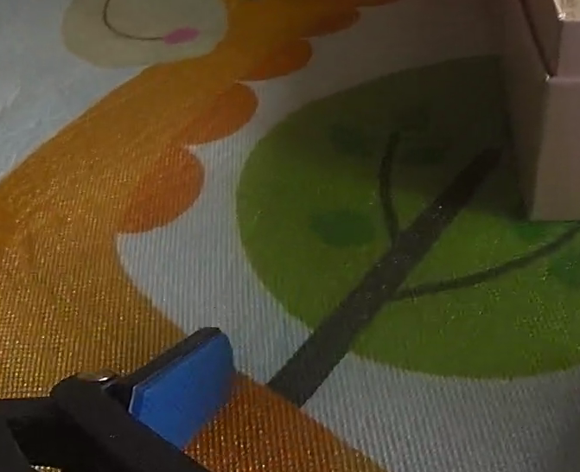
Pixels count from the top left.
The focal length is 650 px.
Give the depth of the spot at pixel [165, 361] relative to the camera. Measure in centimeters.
13.5
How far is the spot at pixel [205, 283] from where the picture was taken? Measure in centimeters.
19.6
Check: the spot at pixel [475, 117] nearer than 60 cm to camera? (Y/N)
Y
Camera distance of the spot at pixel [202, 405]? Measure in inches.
5.8
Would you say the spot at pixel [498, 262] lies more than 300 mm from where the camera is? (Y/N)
N
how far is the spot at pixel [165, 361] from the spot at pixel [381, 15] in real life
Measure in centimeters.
21.7
